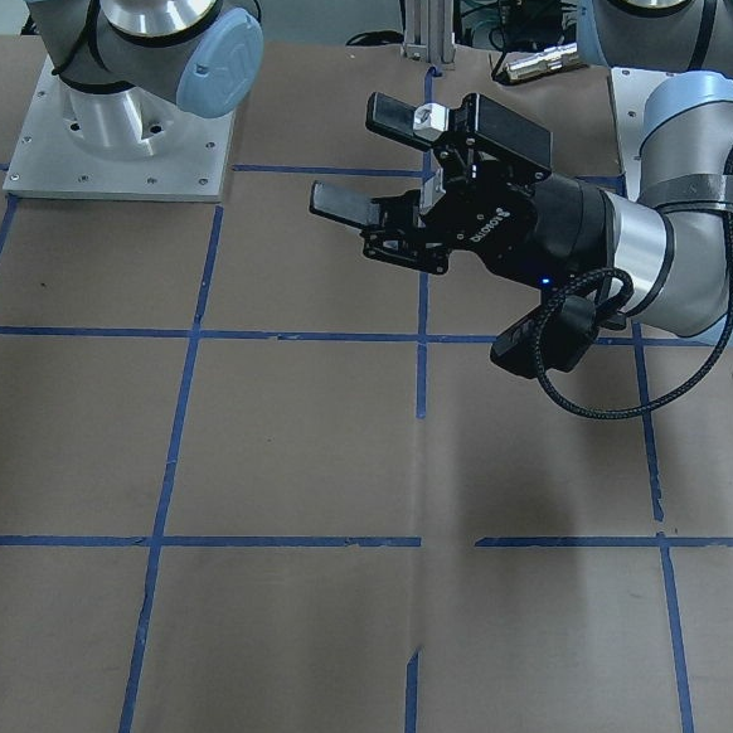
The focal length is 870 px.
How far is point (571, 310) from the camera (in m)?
0.509
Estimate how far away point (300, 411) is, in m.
0.915
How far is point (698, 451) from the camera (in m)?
0.913
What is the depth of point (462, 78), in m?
1.174
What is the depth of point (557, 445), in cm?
90.7
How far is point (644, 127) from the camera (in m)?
0.641
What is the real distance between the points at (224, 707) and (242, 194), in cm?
60.1
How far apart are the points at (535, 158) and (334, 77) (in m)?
0.771
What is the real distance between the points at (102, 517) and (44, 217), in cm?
40.9
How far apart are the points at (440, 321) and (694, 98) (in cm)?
42.7
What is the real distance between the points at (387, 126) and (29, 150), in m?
0.797
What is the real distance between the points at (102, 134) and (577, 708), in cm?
84.3
